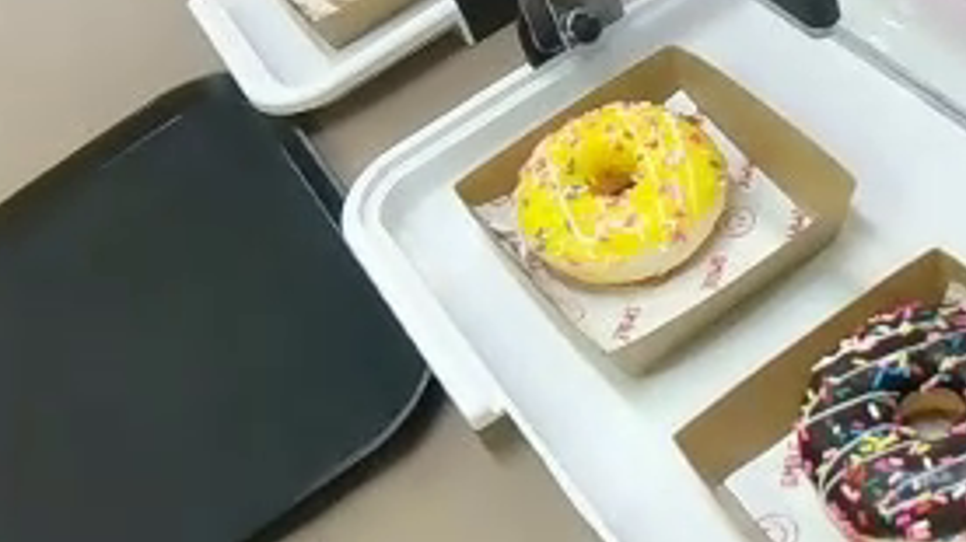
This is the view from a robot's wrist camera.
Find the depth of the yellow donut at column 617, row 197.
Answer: Close to 543 mm.
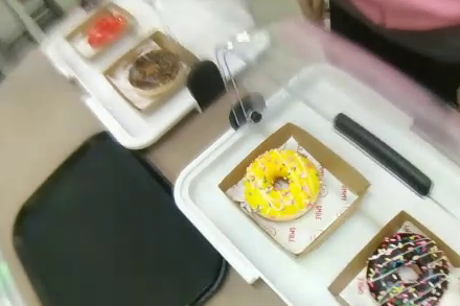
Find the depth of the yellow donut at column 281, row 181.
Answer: Close to 474 mm.
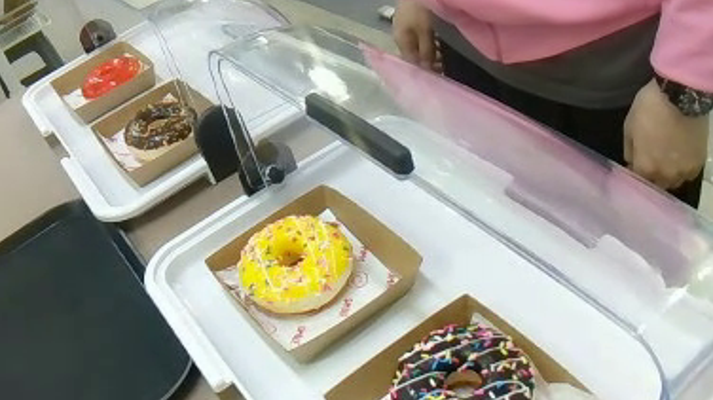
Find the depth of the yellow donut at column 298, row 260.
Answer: Close to 563 mm.
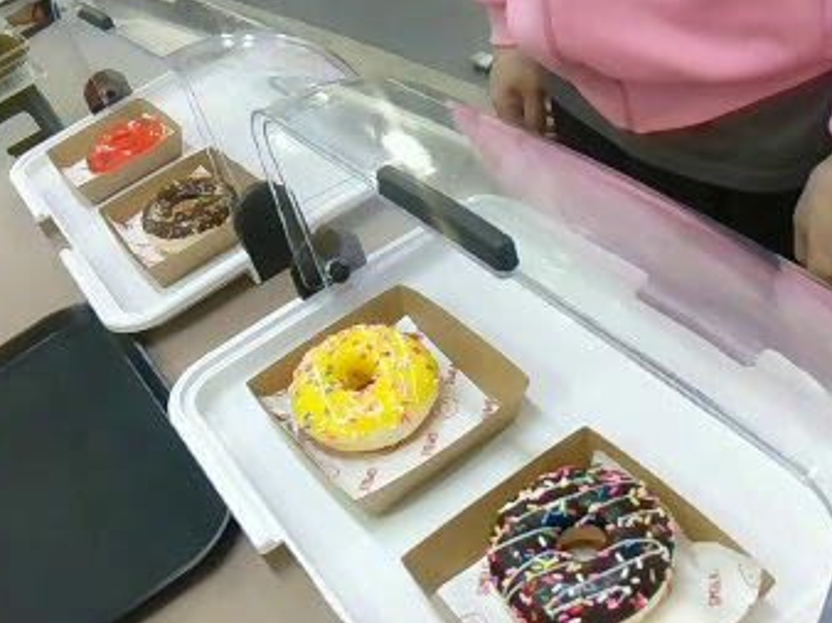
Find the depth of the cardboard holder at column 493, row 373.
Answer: Close to 542 mm.
